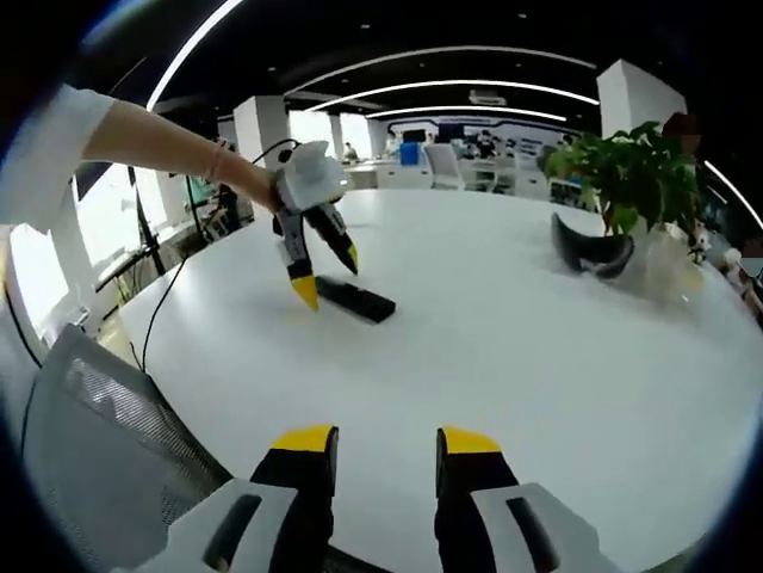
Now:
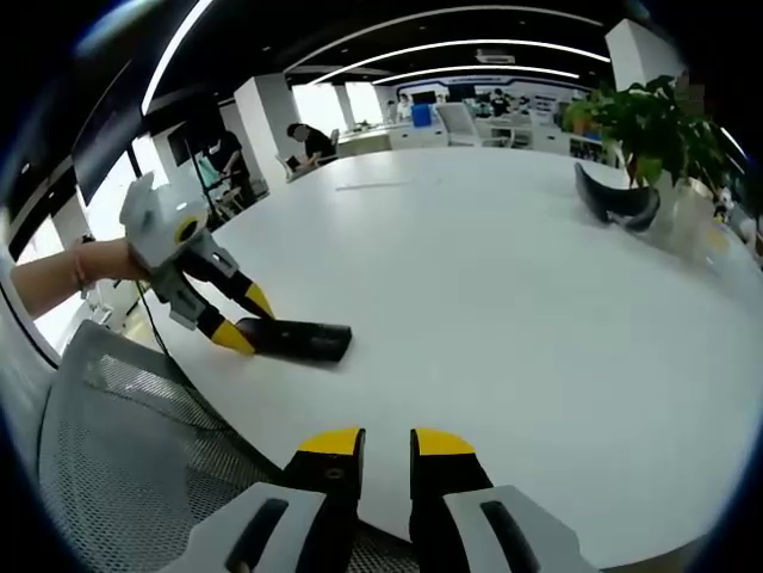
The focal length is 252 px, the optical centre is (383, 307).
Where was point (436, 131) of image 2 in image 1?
[422, 171]
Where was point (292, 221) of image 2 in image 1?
[274, 252]
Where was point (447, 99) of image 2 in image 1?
[436, 139]
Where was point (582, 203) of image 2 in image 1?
[556, 251]
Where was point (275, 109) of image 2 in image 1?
[271, 132]
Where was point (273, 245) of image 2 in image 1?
[254, 274]
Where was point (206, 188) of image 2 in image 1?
[194, 204]
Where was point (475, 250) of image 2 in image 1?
[447, 296]
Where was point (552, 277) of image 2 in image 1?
[520, 324]
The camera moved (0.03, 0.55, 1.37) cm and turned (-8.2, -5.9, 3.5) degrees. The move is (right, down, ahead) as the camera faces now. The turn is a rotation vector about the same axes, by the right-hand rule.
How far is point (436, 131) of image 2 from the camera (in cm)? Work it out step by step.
In image 1: (422, 171)
Lens distortion: too large to triangulate
Estimated depth: about 212.8 cm
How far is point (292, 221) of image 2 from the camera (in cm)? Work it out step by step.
In image 1: (274, 252)
Lens distortion: too large to triangulate
Estimated depth: about 51.9 cm
